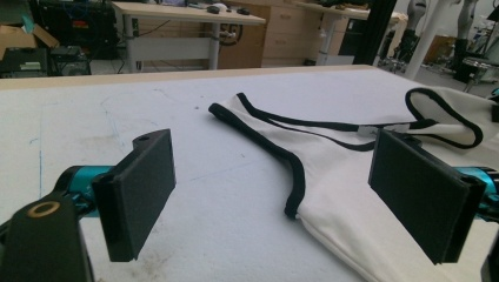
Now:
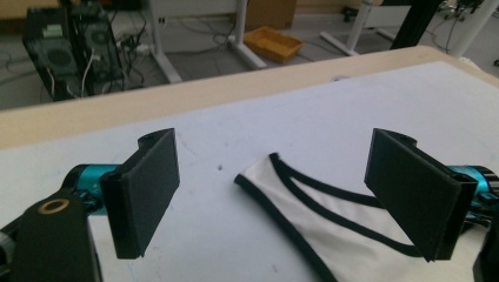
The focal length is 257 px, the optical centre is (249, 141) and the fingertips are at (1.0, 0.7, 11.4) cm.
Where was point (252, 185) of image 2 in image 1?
[223, 107]
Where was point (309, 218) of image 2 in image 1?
[270, 128]
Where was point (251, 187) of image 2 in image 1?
[222, 111]
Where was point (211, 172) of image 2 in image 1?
[189, 109]
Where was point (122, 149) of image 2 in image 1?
[112, 95]
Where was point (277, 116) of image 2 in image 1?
[244, 84]
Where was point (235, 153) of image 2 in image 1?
[210, 101]
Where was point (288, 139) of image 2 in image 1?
[253, 94]
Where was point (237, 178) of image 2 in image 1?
[211, 106]
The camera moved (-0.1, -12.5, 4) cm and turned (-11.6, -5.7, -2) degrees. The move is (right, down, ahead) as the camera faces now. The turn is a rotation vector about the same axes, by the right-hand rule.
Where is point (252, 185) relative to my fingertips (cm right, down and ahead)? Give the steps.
Same point in image 1: (223, 107)
Lens distortion: small
Without the rotation = (223, 107) rotated by (11.6, 5.7, 2) degrees = (250, 52)
Disparity in y = 52 - 185 = -133 px
Pixels from centre = 52 - 141 = -89 px
Depth = (focal length * move down - pixels from centre * move ahead) / disparity = (257 * (-12.5) - (-89) * 4) / (-133) = (-3212.5 - (-356)) / (-133) = -2856.5 / (-133) = 21.5 cm
Right of the camera = (x - centre x) * depth / focal length = (252 - 249) * 21.5 / 257 = 0.3 cm
Down from the camera = (y - centre y) * depth / focal length = (185 - 141) * 21.5 / 257 = 3.7 cm
From the fingertips = (right, down, depth) - fingertips = (0.3, 3.7, 21.5) - (1.0, 0.7, 11.4) = (-0.7, 3.0, 10.1) cm
Is that point where the fingertips would close? no
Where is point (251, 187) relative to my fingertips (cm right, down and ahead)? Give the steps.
Same point in image 1: (222, 111)
Lens distortion: small
Without the rotation = (222, 111) rotated by (11.6, 5.7, 2) degrees = (249, 56)
Disparity in y = 56 - 187 = -131 px
Pixels from centre = 56 - 141 = -85 px
Depth = (focal length * move down - pixels from centre * move ahead) / disparity = (257 * (-12.5) - (-85) * 4) / (-131) = (-3212.5 - (-340)) / (-131) = -2872.5 / (-131) = 21.9 cm
Right of the camera = (x - centre x) * depth / focal length = (251 - 249) * 21.9 / 257 = 0.2 cm
Down from the camera = (y - centre y) * depth / focal length = (187 - 141) * 21.9 / 257 = 3.9 cm
From the fingertips = (right, down, depth) - fingertips = (0.2, 3.9, 21.9) - (1.0, 0.7, 11.4) = (-0.8, 3.2, 10.5) cm
Is that point where the fingertips would close? no
